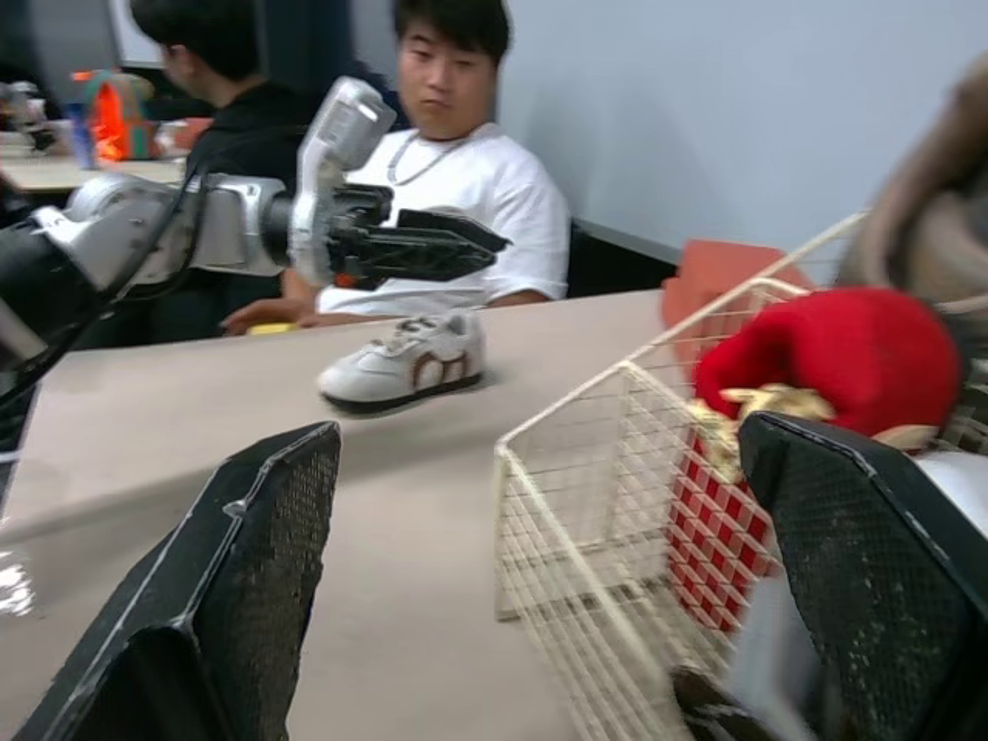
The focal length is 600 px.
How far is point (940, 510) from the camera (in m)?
0.07
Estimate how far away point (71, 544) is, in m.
0.35
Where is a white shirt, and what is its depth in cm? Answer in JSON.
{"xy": [488, 178], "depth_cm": 98.5}
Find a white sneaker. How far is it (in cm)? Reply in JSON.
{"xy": [434, 354], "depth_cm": 52.4}
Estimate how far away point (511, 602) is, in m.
0.33
